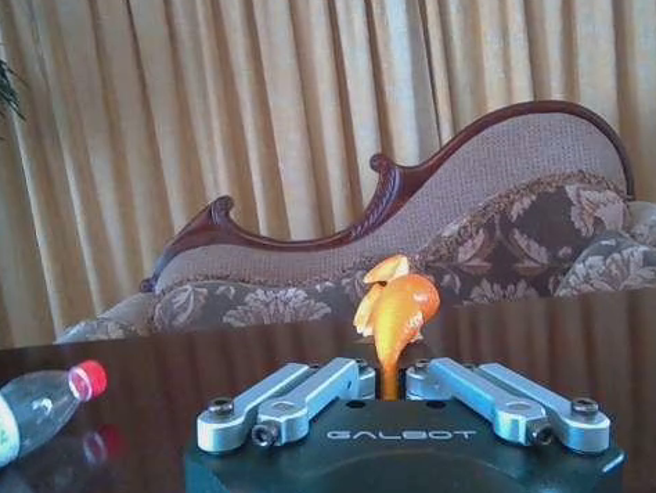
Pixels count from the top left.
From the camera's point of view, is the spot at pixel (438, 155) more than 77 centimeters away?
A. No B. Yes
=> B. Yes
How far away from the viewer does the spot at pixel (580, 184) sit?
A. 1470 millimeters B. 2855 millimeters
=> A. 1470 millimeters
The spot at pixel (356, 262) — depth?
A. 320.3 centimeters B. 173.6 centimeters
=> B. 173.6 centimeters
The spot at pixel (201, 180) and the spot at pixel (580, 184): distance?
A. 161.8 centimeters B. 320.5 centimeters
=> A. 161.8 centimeters
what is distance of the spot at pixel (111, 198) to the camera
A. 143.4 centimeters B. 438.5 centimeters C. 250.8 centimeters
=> C. 250.8 centimeters
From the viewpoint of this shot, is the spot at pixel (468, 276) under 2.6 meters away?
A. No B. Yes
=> B. Yes
